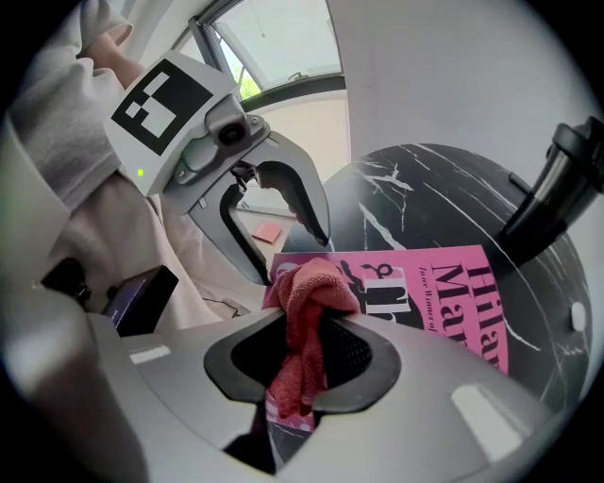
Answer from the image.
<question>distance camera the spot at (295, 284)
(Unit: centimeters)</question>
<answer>I'd say 8 cm.</answer>
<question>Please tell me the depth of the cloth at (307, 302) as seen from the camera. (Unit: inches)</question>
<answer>The camera is 3 in from the cloth at (307, 302).</answer>
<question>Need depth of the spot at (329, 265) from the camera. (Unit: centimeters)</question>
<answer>Close to 9 cm.</answer>
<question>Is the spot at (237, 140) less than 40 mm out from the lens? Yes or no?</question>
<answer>no</answer>
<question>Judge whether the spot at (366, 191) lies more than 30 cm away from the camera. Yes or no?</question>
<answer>no</answer>
